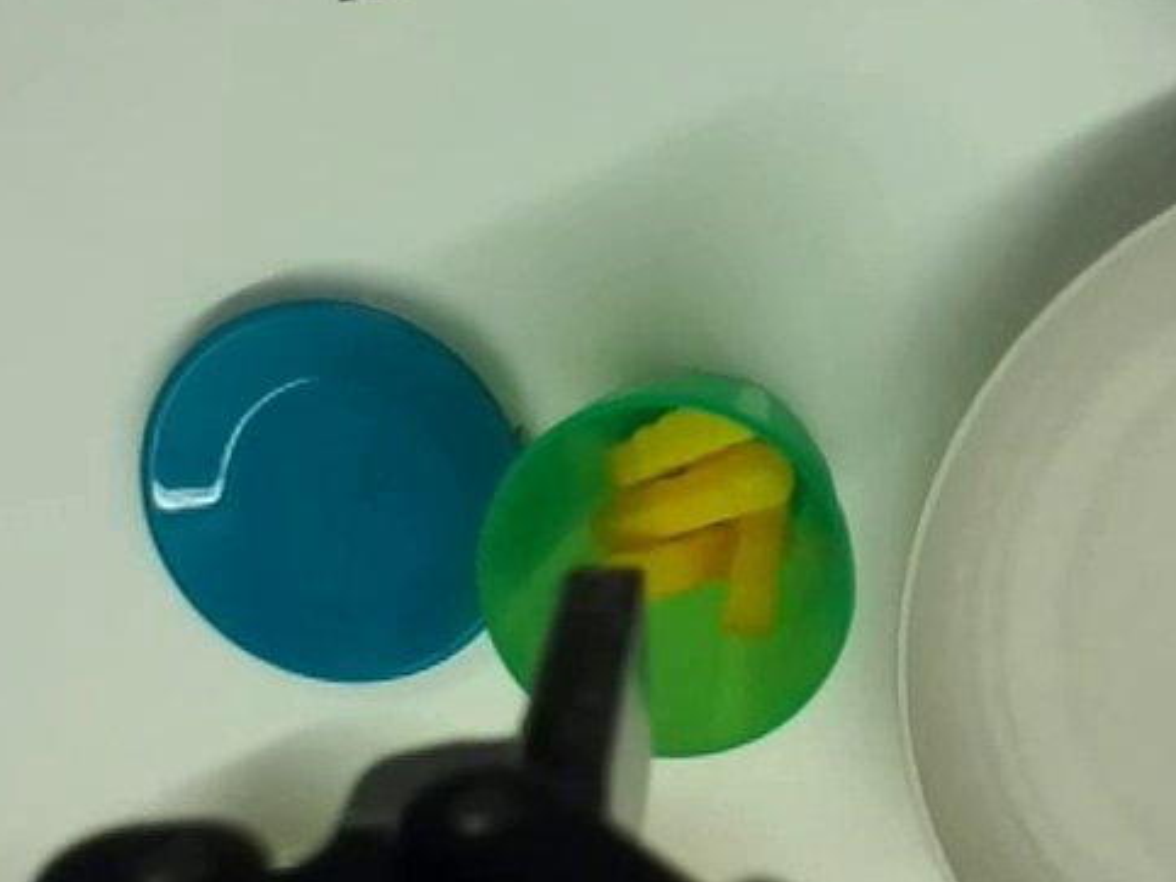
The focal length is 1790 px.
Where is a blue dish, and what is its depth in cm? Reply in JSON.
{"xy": [329, 495], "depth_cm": 44.5}
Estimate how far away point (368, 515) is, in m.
0.445
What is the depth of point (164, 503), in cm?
44.6
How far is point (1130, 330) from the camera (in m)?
0.400
